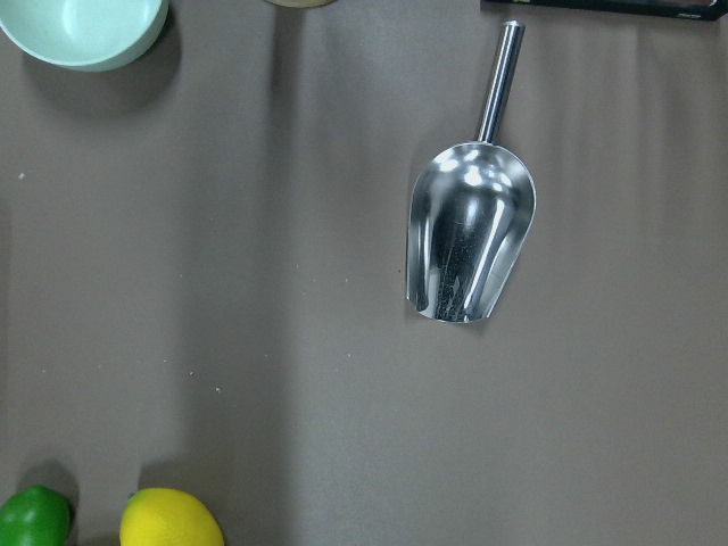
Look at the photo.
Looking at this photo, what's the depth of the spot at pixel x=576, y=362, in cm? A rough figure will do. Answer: 45
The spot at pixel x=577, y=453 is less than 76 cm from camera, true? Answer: yes
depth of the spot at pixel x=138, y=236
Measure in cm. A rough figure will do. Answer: 45
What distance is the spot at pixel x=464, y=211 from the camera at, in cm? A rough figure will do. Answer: 43
